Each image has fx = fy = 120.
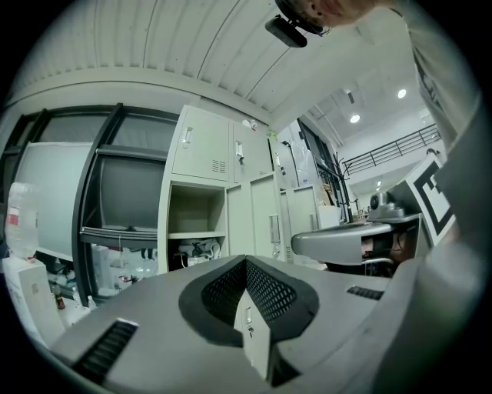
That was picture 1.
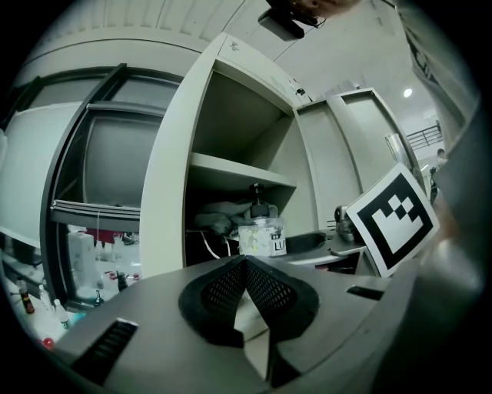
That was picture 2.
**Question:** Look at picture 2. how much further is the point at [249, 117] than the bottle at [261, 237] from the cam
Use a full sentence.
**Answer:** The camera's distance to the point at [249, 117] is greater than its distance to the bottle at [261, 237] by 7.6 inches.

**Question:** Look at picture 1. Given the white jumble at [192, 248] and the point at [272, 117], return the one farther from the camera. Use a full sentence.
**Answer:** Between the white jumble at [192, 248] and the point at [272, 117], the more distant from the lens is the point at [272, 117].

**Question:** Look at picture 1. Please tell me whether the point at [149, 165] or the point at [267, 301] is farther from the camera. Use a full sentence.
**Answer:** Ranking the point at [149, 165] and the point at [267, 301] by depth, the farther comes out as the point at [149, 165].

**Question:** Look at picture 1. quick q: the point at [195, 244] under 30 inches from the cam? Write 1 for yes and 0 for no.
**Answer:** 1

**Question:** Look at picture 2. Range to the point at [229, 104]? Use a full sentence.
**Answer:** The distance between the lens and the point at [229, 104] is 10.9 inches.

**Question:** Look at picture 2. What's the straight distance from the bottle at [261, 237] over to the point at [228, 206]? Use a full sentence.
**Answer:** The 3D distance between the bottle at [261, 237] and the point at [228, 206] comes to 7.9 inches.

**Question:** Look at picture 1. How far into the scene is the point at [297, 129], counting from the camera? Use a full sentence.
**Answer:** Measured from the camera, the point at [297, 129] is 108.1 inches away.

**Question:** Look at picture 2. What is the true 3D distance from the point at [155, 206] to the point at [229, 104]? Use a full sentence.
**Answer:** From the point at [155, 206] to the point at [229, 104] it is 13.4 inches.

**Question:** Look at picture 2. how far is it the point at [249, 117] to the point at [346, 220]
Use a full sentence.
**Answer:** The 3D distance between the point at [249, 117] and the point at [346, 220] comes to 14.9 inches.

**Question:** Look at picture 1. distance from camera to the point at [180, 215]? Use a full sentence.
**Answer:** The camera is separated from the point at [180, 215] by 28.9 inches.

